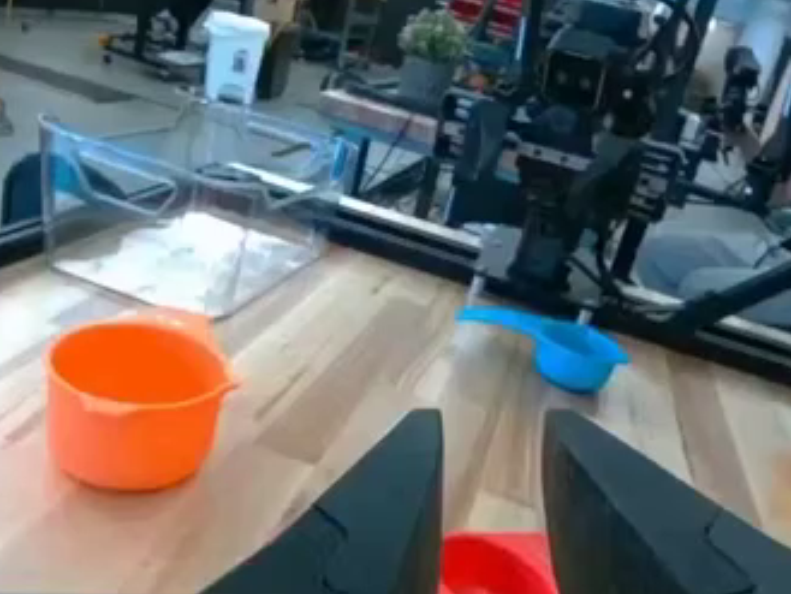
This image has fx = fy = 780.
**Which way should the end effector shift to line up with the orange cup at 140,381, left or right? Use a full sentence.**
Aligning the TCP with the orange cup at 140,381 requires a shift to the left.

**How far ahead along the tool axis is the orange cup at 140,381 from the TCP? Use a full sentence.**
Ignoring sideways offset, the orange cup at 140,381 is ahead of the fingertips along the tool axis by 0.278m.

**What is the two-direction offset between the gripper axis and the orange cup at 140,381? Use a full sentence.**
The sideways and vertical offset from the gripper's axis to the orange cup at 140,381 is 0.165m left and 0.120m down.

